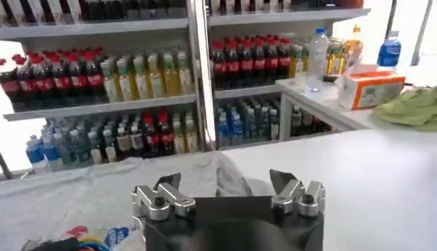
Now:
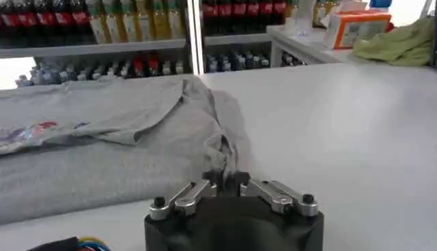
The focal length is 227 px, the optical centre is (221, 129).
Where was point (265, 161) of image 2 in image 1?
out of view
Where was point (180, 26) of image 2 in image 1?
[190, 83]
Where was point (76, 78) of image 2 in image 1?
[87, 137]
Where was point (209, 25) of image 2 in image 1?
[219, 80]
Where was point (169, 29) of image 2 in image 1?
[180, 86]
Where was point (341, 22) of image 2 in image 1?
[358, 86]
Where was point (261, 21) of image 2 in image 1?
[268, 75]
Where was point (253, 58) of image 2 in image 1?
[262, 108]
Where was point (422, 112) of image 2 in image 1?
out of view
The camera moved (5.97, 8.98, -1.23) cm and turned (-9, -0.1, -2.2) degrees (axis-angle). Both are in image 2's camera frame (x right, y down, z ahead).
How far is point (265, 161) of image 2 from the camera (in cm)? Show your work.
In image 1: out of view, so can't triangulate
Depth by eye: about 24.9 cm
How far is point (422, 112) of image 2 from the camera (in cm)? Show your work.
In image 1: out of view, so can't triangulate
Depth by eye: about 33.8 cm
